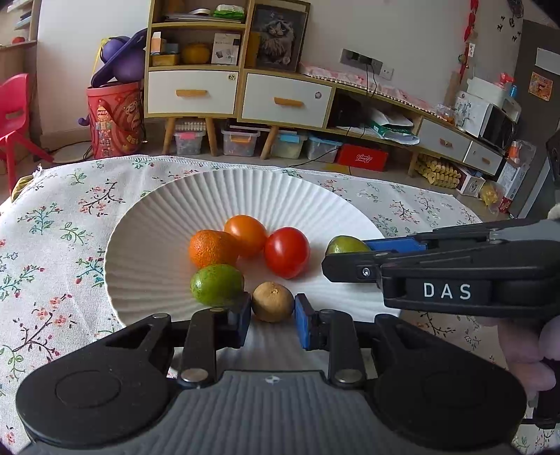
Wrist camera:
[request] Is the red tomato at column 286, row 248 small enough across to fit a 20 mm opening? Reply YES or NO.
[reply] NO.
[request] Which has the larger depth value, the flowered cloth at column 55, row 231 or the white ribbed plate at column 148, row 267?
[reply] The flowered cloth.
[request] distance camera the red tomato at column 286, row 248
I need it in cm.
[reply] 19 cm.
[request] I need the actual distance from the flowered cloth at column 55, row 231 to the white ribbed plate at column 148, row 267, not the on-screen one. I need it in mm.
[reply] 134 mm.
